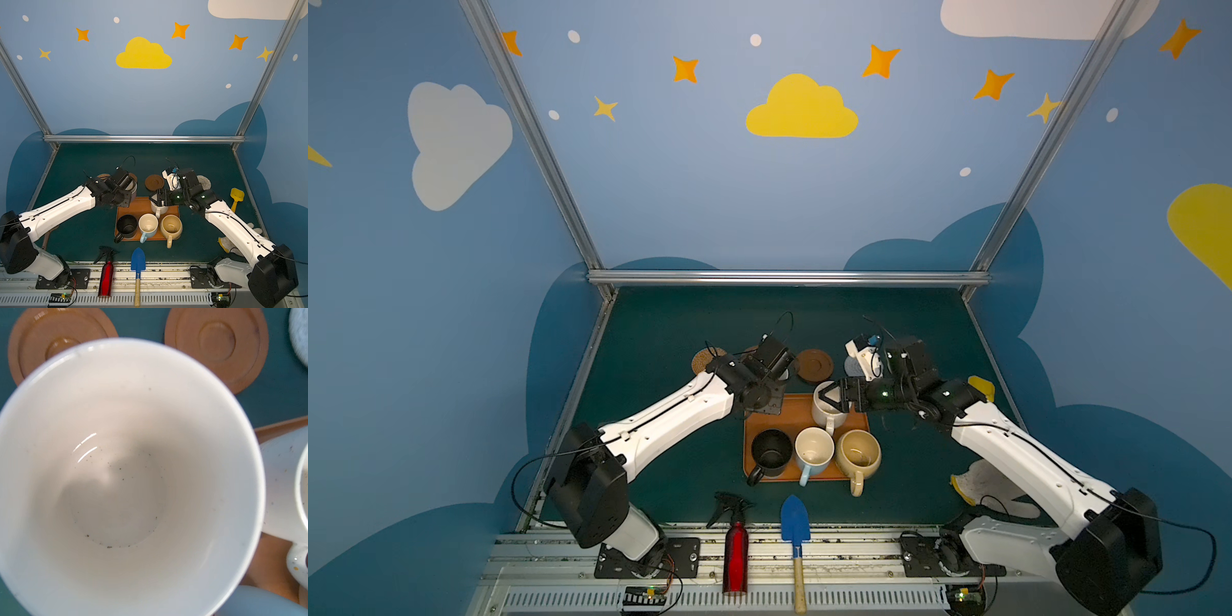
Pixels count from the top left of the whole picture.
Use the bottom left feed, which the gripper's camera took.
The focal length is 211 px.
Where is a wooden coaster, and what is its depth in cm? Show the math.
Pixel: (46, 330)
Endpoints: (7, 352), (99, 308)
Span in pixels = √((99 − 7)² + (352 − 308)²) = 102 px
Physical span ≈ 9.7 cm
Depth = focal length × physical span ÷ span in pixels = 211 × 9.7 ÷ 102 = 20.1 cm
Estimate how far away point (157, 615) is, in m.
0.080
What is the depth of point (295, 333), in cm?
22.1
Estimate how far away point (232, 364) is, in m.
0.217
